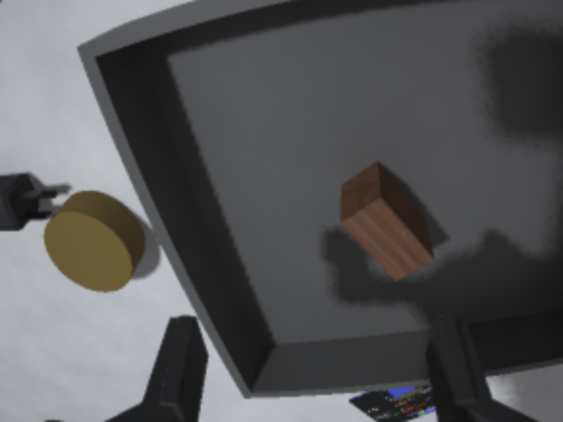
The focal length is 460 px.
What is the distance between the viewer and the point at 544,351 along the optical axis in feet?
0.699

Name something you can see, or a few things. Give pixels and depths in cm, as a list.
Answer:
- charger (2, 203): 20.9 cm
- block (386, 222): 17.7 cm
- card (396, 405): 30.6 cm
- cylinder (95, 241): 22.2 cm
- tray (415, 97): 17.9 cm

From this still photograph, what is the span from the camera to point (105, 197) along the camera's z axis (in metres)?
0.228

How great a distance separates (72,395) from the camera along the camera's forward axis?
36.6cm

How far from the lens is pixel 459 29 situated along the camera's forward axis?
16.0 cm

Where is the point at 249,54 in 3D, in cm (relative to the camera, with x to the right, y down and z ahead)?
(-1.4, -6.3, 17.8)

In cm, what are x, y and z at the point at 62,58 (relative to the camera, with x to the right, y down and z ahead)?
(-10.4, -7.2, 19.0)

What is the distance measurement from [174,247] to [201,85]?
2.76 inches

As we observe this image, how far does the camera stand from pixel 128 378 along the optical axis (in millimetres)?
330

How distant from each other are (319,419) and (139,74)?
27.9 cm

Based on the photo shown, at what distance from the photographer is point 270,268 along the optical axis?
0.241 m

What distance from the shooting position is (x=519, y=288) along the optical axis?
8.96 inches

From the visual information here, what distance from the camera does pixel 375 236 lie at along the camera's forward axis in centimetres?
18.2
